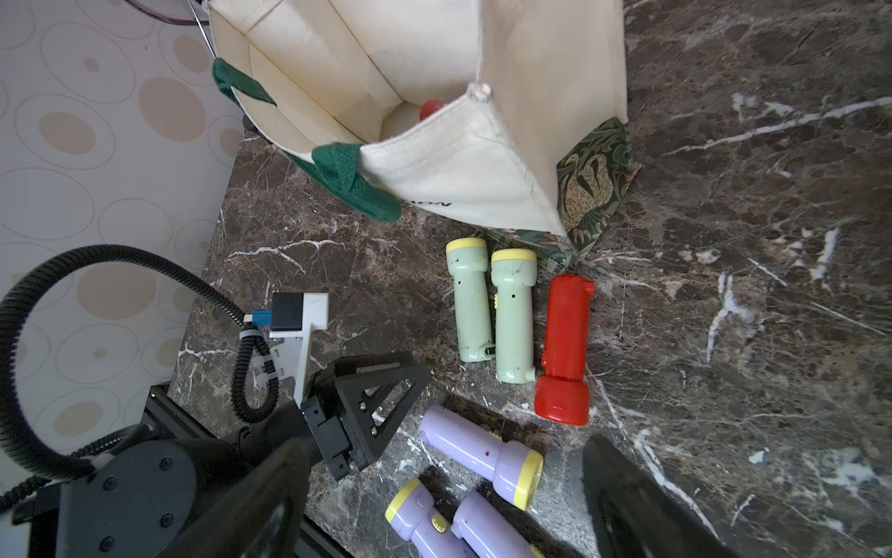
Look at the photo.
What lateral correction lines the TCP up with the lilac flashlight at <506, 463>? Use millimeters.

54 mm to the right

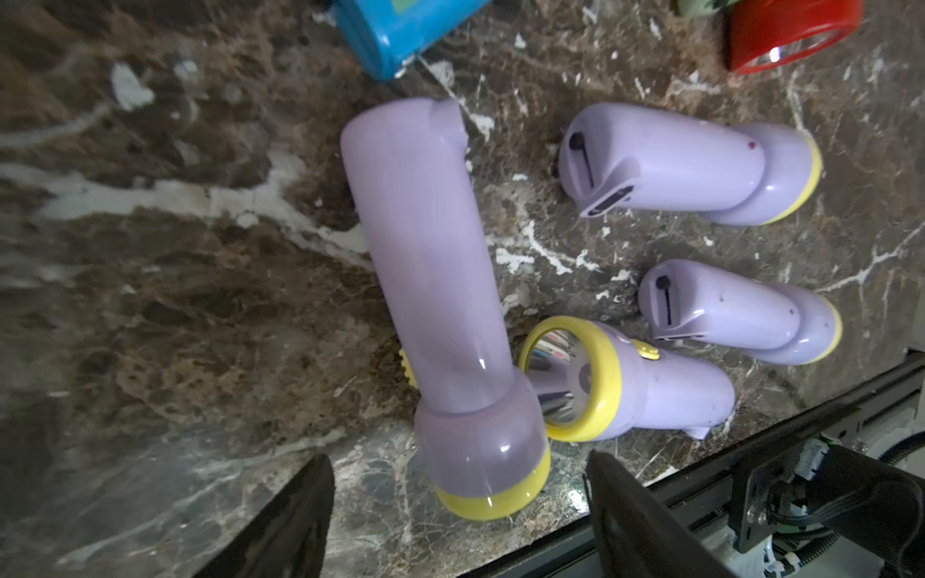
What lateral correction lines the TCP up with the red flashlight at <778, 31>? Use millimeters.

151 mm to the right

